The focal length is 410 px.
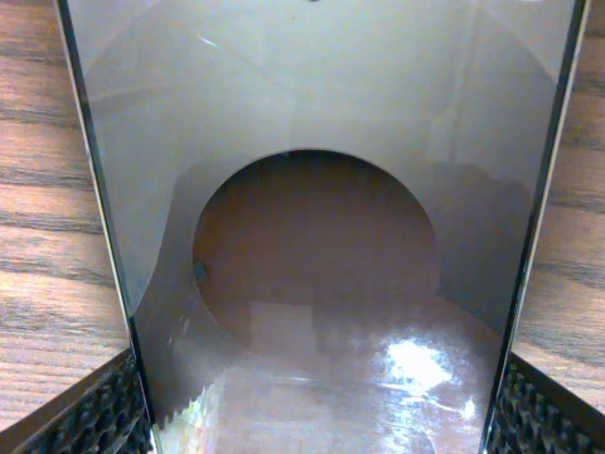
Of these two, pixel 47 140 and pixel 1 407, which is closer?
pixel 47 140

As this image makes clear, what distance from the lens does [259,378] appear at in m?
0.09

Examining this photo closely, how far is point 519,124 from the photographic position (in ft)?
0.22

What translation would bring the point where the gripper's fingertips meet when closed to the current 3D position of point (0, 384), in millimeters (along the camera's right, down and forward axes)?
(-79, 5, 9)

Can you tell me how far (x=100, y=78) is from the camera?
0.230 ft

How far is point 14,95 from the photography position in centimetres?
7.7

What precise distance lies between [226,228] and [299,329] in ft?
0.08

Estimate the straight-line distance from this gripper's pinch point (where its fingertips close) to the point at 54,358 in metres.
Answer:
0.06

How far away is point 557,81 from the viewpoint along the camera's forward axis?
0.07m

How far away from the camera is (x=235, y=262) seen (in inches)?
3.11

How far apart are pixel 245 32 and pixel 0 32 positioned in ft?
0.14

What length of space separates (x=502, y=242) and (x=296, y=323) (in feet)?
0.14

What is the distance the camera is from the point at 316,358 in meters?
0.09

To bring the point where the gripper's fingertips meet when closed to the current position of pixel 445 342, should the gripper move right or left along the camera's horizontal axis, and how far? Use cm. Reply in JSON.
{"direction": "right", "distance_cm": 2.3}

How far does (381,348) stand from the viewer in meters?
0.08

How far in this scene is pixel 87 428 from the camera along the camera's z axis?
6.8 cm

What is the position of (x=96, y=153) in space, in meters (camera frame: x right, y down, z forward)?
(-0.036, -0.013, 0.075)

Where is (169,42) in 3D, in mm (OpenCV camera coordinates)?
(-21, -29, 67)

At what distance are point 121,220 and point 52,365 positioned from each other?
48 mm

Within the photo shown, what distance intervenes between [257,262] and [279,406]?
0.114ft

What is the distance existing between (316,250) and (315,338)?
0.064 ft

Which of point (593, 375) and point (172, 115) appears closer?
point (172, 115)

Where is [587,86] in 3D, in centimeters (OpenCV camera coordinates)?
(5.0, -2.5, 6.7)

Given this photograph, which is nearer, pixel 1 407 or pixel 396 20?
pixel 396 20
